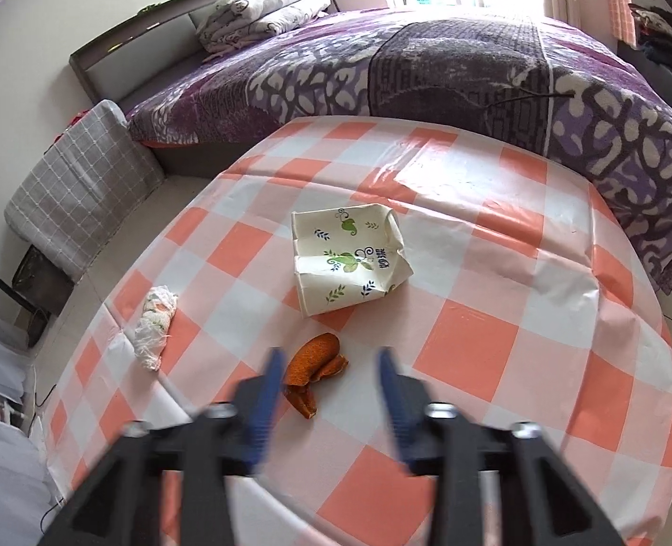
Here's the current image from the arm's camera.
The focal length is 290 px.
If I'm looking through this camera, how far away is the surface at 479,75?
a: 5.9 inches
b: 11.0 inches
b: 11.0 inches

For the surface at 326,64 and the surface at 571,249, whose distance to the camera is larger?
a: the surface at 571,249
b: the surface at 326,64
b: the surface at 326,64

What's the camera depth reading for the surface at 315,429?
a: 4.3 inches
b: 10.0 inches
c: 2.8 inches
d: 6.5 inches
d: 6.5 inches

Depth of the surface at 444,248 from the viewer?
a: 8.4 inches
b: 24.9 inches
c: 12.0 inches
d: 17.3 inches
a: 8.4 inches

